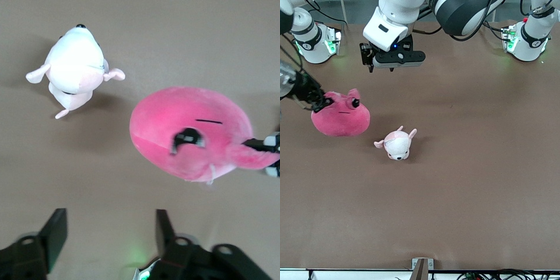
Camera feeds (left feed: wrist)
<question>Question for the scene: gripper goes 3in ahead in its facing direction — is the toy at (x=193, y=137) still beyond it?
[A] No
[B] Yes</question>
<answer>B</answer>
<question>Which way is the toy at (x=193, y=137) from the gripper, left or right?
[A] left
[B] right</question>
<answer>B</answer>
